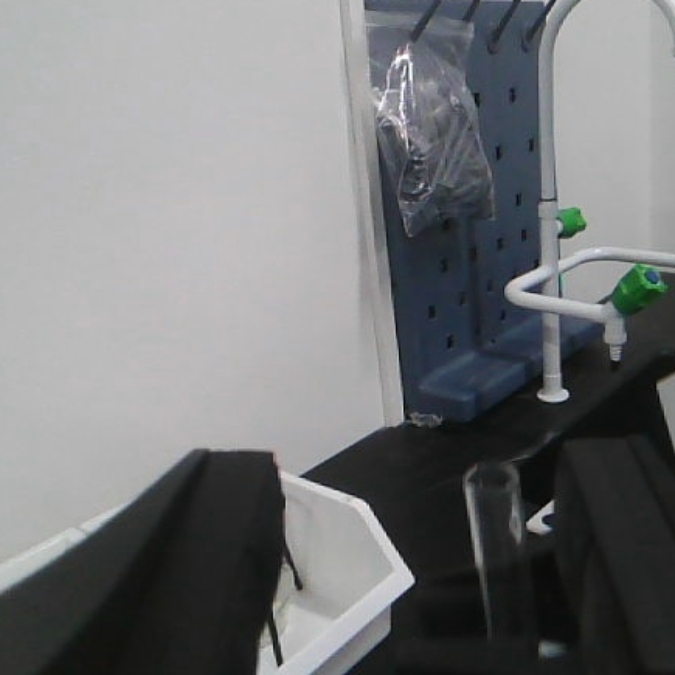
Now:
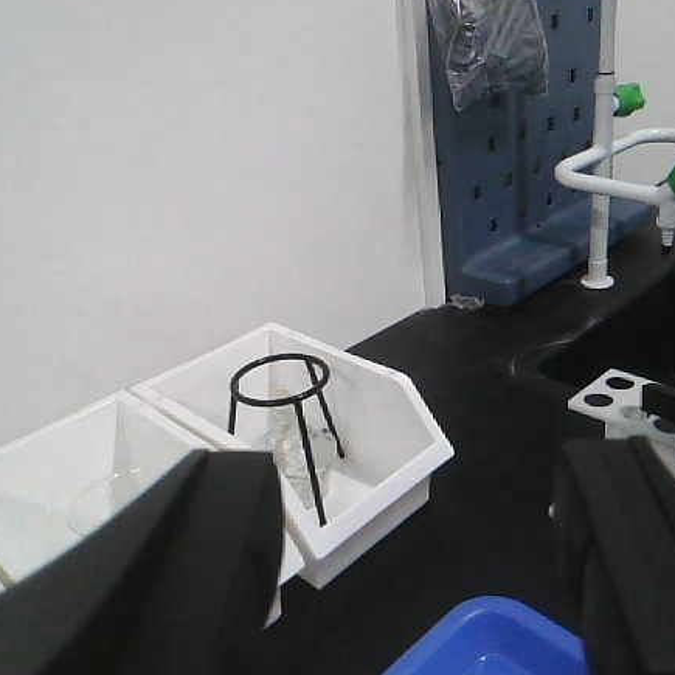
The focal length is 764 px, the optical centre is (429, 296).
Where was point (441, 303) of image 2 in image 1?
[400, 421]
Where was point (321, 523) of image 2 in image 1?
[278, 663]
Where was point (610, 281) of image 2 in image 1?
[566, 394]
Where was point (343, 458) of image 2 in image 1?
[301, 590]
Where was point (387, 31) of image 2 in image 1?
[340, 165]
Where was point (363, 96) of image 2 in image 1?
[319, 225]
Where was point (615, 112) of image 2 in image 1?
[559, 234]
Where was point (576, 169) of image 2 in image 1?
[525, 289]
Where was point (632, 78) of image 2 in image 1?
[572, 203]
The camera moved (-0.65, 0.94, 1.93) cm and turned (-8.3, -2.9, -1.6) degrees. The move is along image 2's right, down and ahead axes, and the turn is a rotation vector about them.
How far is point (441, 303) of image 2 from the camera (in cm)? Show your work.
In image 1: (400, 421)
Lens distortion: small
With the camera's turn undone = (400, 421) rotated by (8.3, 2.9, 1.6) degrees = (437, 309)
Disparity in y = 309 - 303 = 6 px, too small to triangulate
Depth by eye ~ 103.7 cm
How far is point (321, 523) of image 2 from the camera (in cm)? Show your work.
In image 1: (278, 663)
Lens distortion: small
With the camera's turn undone = (278, 663) rotated by (8.3, 2.9, 1.6) degrees = (317, 529)
Disparity in y = 529 - 523 = 6 px, too small to triangulate
Depth by eye ~ 62.4 cm
